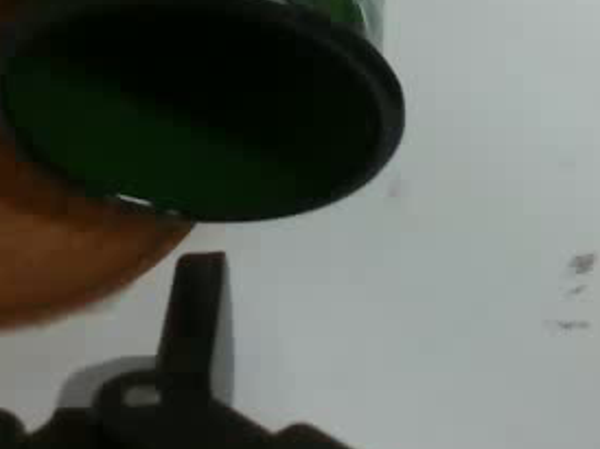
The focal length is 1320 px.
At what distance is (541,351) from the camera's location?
1.320 ft

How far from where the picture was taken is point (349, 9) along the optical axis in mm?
266

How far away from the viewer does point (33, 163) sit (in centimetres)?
31.1

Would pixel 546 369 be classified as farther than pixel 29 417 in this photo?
Yes

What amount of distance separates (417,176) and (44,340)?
0.127 m

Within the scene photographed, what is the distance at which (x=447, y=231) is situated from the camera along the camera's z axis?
40.9 cm

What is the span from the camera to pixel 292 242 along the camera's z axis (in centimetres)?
39.2

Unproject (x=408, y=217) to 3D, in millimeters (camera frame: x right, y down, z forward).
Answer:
(33, -2, 406)

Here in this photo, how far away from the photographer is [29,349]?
1.174 feet

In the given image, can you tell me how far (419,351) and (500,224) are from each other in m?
0.052

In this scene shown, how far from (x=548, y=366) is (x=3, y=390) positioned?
0.524 feet

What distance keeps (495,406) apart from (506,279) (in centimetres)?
4.0

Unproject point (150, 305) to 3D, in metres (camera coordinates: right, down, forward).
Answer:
(-0.042, 0.022, 0.369)

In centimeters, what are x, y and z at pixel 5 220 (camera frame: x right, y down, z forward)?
(-7.8, -0.1, 35.3)

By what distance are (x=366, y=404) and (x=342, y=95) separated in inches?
4.29

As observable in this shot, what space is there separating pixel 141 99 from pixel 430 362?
0.118m

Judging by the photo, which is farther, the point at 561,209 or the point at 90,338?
the point at 561,209

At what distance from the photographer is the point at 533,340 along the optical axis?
40.3 cm

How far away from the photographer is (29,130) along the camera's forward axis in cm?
30.5

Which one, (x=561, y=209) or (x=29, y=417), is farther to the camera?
(x=561, y=209)

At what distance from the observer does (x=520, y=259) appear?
1.351 ft
